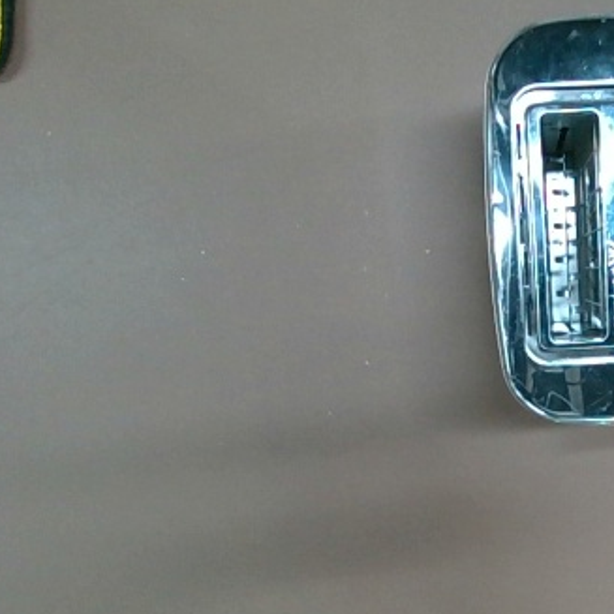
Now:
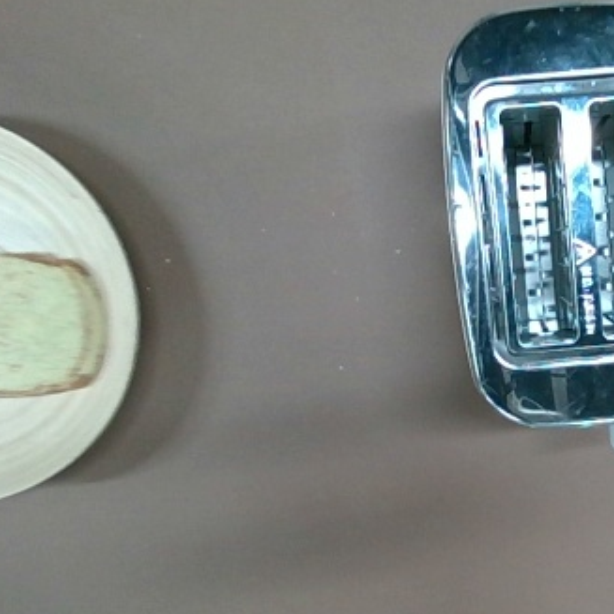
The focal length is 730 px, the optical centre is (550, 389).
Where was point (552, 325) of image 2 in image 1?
[577, 327]
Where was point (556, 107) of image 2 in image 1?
[594, 114]
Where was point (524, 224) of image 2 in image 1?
[554, 227]
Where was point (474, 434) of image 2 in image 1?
[495, 433]
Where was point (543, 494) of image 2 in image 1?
[559, 496]
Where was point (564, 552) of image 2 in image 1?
[578, 554]
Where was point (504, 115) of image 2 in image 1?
[543, 119]
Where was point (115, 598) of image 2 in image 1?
[133, 584]
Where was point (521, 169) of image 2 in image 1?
[551, 175]
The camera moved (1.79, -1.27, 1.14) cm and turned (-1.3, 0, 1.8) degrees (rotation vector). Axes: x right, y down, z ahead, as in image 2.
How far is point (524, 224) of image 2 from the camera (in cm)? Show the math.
Match in image 1: (554, 227)
Lens distortion: small
Corrected for the turn = (554, 227) rotated by (1.3, 0, -1.8) degrees = (549, 209)
Disparity in x = 549 − 524 = 25 px
Pixels from centre = 549 − 550 = -1 px
Depth = (focal length × move right − pixels from centre × move ahead) ÷ disparity = (730 × 1.79 − (-1) × 1.14) ÷ 25 = (1306.7 − (-1.14)) ÷ 25 = 1307.84 ÷ 25 = 52.3 cm
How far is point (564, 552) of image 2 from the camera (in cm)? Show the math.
Match in image 1: (578, 554)
Lens distortion: small
Corrected for the turn = (578, 554) rotated by (1.3, 0, -1.8) degrees = (583, 536)
Disparity in x = 583 − 564 = 19 px
Pixels from centre = 583 − 550 = 33 px
Depth = (focal length × move right − pixels from centre × move ahead) ÷ disparity = (730 × 1.79 − 33 × 1.14) ÷ 19 = (1306.7 − 37.62) ÷ 19 = 1269.08 ÷ 19 = 66.8 cm
